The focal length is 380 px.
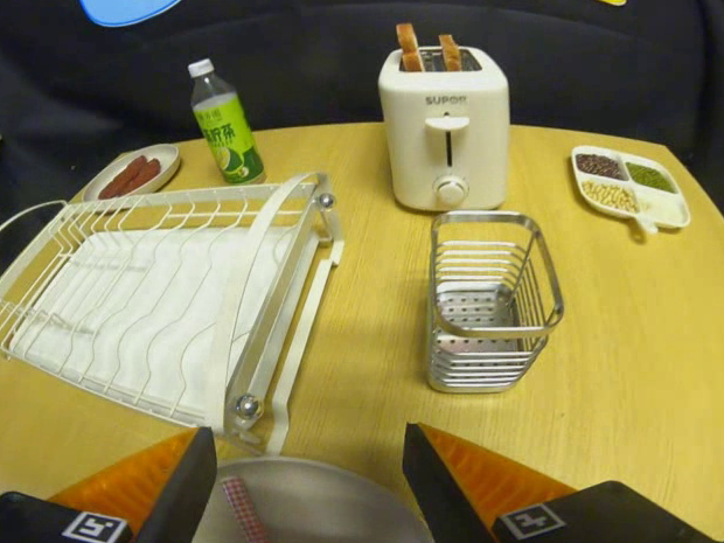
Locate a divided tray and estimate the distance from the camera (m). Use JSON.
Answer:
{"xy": [628, 187], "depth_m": 0.367}

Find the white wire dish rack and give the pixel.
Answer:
(161,298)

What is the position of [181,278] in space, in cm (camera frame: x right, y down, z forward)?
(-19.1, 0.8, 37.6)

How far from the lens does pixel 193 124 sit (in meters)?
0.703

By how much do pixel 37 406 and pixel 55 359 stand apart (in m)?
0.069

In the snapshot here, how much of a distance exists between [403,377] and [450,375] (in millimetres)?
45

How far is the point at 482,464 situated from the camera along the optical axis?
0.106 m

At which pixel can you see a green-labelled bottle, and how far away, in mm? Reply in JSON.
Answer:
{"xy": [225, 123], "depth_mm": 416}

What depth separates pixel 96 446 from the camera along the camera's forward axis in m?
0.242

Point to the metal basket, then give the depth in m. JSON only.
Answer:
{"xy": [488, 304], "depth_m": 0.303}

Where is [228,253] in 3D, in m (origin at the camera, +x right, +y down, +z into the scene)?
(-0.142, -0.022, 0.391)

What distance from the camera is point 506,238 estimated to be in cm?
36.2

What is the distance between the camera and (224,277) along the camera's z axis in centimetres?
36.7

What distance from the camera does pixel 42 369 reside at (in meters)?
0.269

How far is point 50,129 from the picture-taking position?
68.8 cm

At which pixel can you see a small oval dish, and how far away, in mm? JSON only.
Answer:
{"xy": [136, 173], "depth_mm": 576}

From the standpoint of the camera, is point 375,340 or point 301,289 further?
point 301,289

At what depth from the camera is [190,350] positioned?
0.307m

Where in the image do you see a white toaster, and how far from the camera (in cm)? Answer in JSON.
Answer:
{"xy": [445, 140], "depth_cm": 32.3}

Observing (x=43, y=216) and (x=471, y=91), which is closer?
(x=471, y=91)

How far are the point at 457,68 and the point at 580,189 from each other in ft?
0.665

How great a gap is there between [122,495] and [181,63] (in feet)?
2.612
